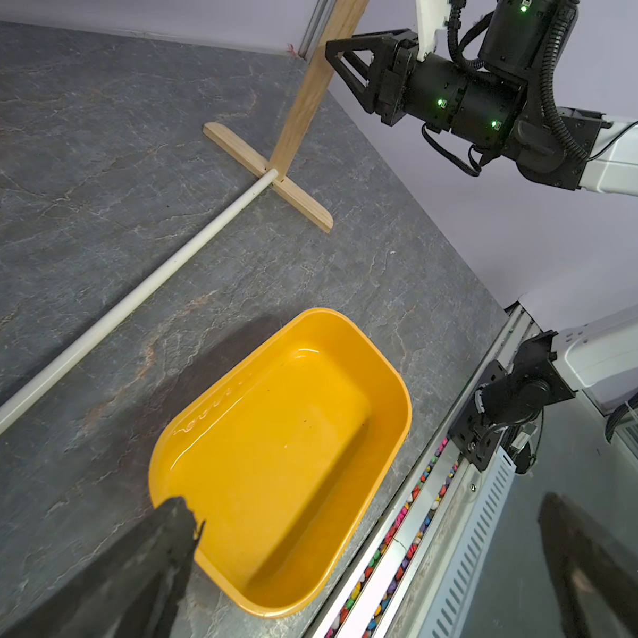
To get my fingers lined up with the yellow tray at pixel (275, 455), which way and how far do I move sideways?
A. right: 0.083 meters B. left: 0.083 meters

B

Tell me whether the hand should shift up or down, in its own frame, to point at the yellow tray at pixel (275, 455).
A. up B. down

B

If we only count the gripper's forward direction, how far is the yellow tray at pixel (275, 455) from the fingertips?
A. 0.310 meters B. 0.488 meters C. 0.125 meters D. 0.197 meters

D

